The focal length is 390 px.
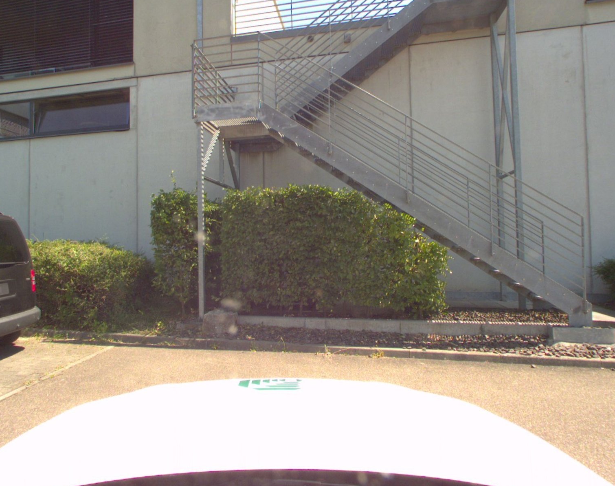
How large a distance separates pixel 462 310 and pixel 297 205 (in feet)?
9.73

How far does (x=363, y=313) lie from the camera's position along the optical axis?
6.16 meters

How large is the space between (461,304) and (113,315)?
561 cm

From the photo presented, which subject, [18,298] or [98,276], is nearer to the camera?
[18,298]

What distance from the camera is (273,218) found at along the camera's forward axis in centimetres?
563

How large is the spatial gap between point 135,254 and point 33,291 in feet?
8.66

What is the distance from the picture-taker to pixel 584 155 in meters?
7.42

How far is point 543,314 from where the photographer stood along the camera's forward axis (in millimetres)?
5854

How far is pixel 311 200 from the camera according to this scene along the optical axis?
558 cm

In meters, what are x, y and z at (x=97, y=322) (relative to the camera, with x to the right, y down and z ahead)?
(-3.14, 1.17, 5.60)

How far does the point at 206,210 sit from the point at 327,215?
1970mm

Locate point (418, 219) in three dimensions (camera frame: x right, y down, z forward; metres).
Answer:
(1.46, -0.33, 5.52)

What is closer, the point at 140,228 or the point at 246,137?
the point at 246,137

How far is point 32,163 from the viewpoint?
28.4 feet

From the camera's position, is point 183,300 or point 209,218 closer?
point 209,218

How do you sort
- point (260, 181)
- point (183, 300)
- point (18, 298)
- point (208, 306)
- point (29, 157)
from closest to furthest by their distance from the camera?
1. point (18, 298)
2. point (208, 306)
3. point (183, 300)
4. point (260, 181)
5. point (29, 157)

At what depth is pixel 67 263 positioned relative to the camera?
19.0ft

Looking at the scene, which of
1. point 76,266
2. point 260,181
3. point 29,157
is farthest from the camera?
point 29,157

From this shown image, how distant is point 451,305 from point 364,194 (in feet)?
7.62

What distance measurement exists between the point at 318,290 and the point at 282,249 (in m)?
0.80

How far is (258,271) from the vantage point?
5.79 metres

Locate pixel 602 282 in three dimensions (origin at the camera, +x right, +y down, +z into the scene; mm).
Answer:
(4886, 628, 7260)

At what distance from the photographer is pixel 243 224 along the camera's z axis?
5.77m
